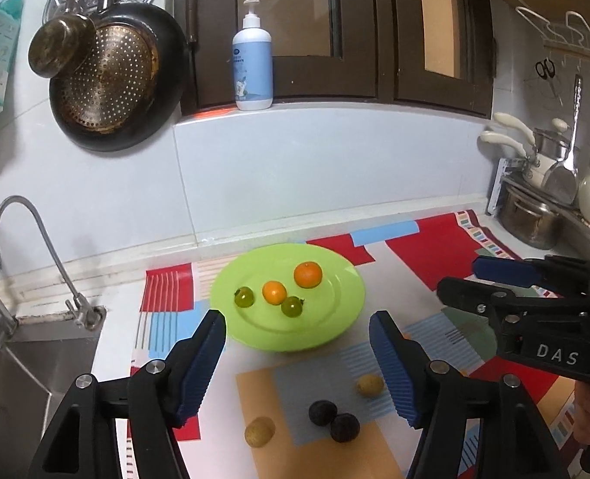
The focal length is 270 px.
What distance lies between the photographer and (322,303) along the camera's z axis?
0.37m

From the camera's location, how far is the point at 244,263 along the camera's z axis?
42.9 centimetres

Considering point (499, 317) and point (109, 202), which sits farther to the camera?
point (109, 202)

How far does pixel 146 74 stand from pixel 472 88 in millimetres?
706

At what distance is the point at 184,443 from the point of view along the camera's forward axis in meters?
0.20

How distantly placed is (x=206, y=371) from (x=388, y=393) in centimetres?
24.1

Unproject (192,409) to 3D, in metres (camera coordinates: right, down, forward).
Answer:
(-0.033, 0.055, 0.069)

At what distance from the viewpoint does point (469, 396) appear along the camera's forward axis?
0.06m

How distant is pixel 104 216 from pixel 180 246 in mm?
150

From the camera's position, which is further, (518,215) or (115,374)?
(518,215)

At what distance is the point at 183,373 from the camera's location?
7.2 cm

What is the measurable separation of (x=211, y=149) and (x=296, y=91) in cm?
18.7

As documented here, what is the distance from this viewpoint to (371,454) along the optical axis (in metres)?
0.19

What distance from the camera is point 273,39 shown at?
377mm

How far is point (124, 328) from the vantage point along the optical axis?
33.2 cm

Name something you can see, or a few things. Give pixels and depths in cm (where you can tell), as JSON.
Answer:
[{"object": "curved faucet", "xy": [54, 257]}, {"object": "dark pan", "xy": [118, 82], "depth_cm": 24.3}, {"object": "green plate", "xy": [288, 338], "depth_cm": 30.8}, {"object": "mat", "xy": [431, 247], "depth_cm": 47.4}, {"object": "steel sink", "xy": [19, 377]}, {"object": "soap bottle", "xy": [252, 61], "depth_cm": 32.2}]

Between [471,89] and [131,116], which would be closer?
[131,116]

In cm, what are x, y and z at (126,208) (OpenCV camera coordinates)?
(-27.7, -5.3, 37.5)
